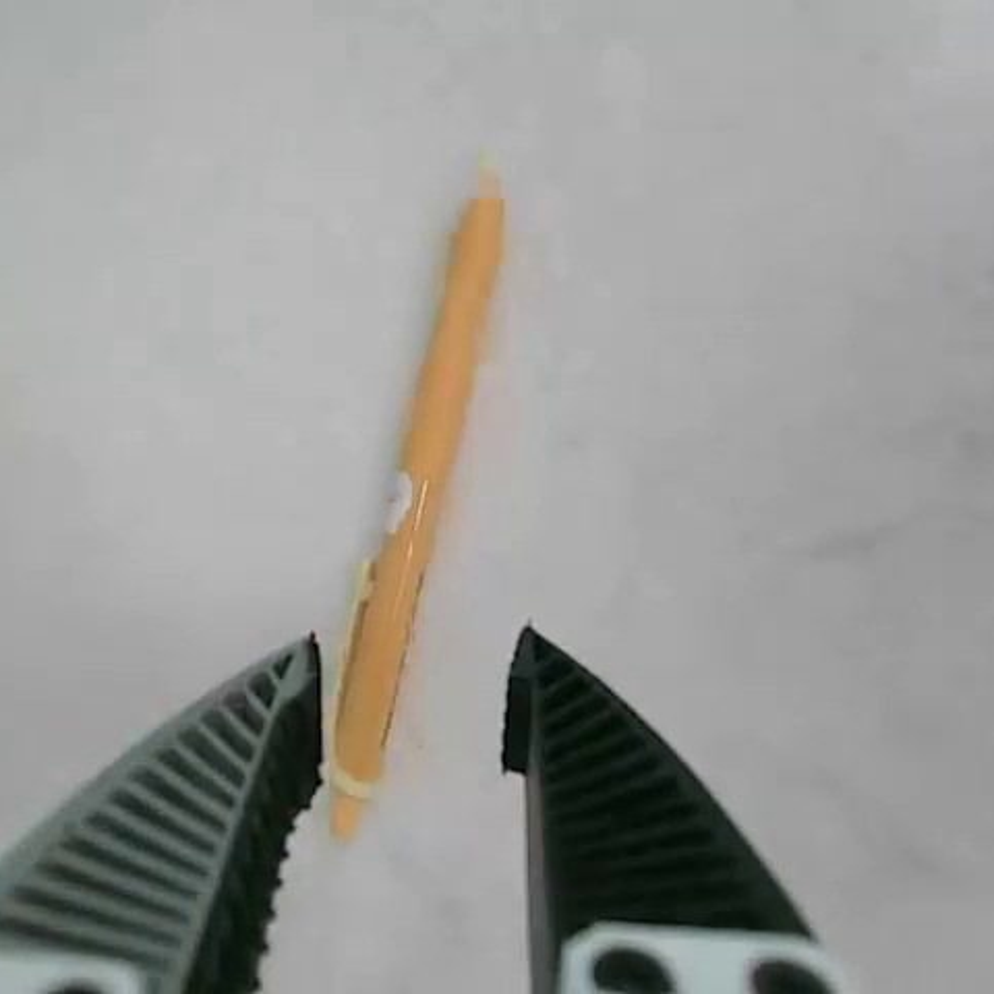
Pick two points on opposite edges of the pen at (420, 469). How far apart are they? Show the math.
Physical size: about 15.0 cm
Endpoints: (333, 830), (493, 172)
Size in the image = sqrt((493 - 333)^2 + (830 - 172)^2) = 677 px
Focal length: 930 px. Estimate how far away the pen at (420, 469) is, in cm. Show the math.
Distance from the camera = focal length * physical size / size in the image = 930 * 15.0 / 677 = 20.6 cm
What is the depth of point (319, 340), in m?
0.217
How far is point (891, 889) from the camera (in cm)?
17.4
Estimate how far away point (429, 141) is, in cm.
21.6
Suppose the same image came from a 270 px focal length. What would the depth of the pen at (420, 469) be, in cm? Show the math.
Distance from the camera = focal length * physical size / size in the image = 270 * 15.0 / 677 = 6.0 cm
